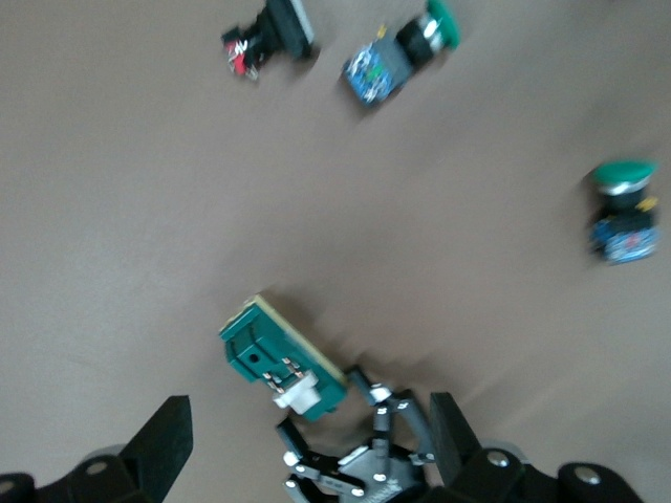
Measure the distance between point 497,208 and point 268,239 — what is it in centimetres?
19.2

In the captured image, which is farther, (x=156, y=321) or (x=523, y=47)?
(x=156, y=321)

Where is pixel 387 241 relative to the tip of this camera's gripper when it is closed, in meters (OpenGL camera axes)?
(0.052, 0.070, -0.180)

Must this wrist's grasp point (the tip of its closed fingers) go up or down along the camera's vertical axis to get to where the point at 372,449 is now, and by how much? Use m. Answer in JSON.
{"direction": "down", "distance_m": 0.115}

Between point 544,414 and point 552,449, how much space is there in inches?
1.82

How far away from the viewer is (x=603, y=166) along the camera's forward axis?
318 millimetres

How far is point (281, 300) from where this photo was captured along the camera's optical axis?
36.0cm

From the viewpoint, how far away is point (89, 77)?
0.303 m

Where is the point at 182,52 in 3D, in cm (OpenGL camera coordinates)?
(-11.5, 14.8, -29.8)

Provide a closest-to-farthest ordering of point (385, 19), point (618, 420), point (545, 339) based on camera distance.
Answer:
point (385, 19) < point (545, 339) < point (618, 420)

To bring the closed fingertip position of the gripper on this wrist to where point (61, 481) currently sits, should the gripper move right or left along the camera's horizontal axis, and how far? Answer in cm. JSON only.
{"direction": "left", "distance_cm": 6.1}

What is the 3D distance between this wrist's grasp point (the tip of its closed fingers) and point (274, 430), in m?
0.275

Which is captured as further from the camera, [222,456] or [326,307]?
[222,456]

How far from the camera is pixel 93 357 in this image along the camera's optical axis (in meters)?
0.379

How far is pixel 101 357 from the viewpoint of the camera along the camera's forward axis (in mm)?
379

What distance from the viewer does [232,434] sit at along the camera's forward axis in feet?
1.336

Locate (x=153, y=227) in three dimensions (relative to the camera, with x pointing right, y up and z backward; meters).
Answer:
(-0.155, 0.021, -0.340)

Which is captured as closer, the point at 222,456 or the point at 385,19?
the point at 385,19

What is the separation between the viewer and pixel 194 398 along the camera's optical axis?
1.292ft

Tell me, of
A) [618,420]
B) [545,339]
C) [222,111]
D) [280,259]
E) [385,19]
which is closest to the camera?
[385,19]

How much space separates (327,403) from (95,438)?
249mm

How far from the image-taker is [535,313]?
0.366 m

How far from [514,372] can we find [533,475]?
31.1cm

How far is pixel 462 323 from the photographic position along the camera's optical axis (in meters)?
0.368

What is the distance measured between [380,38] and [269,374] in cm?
27.8

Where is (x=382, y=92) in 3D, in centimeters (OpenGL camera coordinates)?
(3.1, 11.2, -28.1)

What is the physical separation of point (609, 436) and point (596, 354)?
10.1cm
